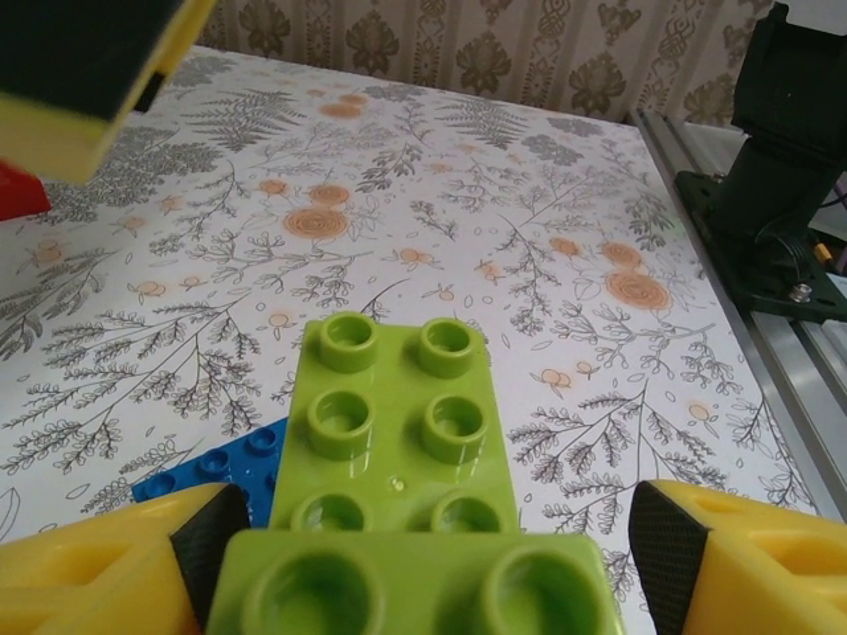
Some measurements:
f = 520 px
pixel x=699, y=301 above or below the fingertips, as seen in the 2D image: Above.
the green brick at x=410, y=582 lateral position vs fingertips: 0.003 metres left.
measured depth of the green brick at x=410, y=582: 0.054 metres.
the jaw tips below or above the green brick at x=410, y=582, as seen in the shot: Above.
